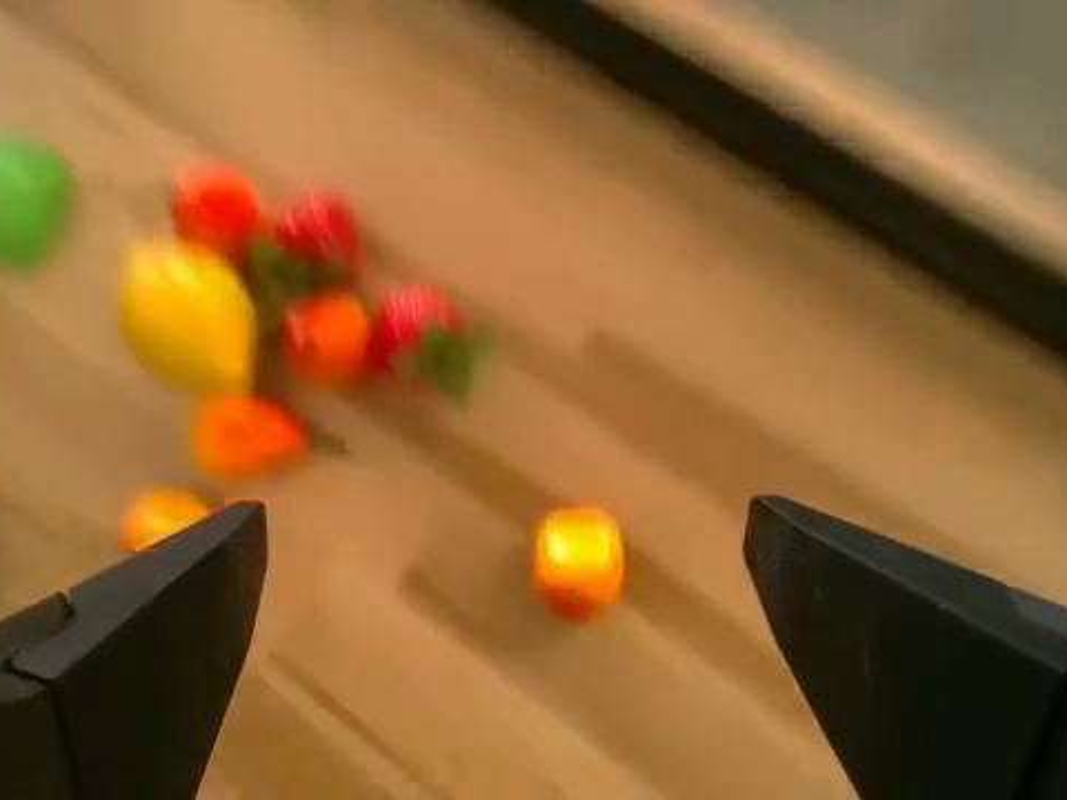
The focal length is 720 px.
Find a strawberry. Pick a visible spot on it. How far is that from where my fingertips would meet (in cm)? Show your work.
Where the fingertips would meet: pixel (521, 523), depth ≈ 10.9 cm
Strawberry: pixel (425, 345), depth ≈ 22.0 cm
Forward = object depth - fingertip depth = 22.0 - 10.9 = 11.1 cm
Right of the fingertips ≈ -1.8 cm
Down from the fingertips ≈ -3.5 cm
Straight-line distance = sqrt(forward^2 + right^2 + down^2) = sqrt(11.1^2 + (-1.8)^2 + (-3.5)^2) = 11.8 cm
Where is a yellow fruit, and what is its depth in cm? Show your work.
Location: (183, 298)
Edges: (187, 245), (187, 390)
Apparent size = 390 - 245 = 145 px
True size ≈ 4.7 cm
Depth = focal length * true size / apparent size = 720 * 4.7 / 145 = 23.3 cm
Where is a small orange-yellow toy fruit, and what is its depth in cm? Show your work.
Location: (579, 556)
Edges: (579, 507), (579, 621)
Apparent size = 621 - 507 = 114 px
True size ≈ 3.5 cm
Depth = focal length * true size / apparent size = 720 * 3.5 / 114 = 22.1 cm
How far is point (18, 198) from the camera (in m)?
0.260
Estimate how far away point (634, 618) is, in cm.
23.5
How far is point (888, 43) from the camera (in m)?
0.240
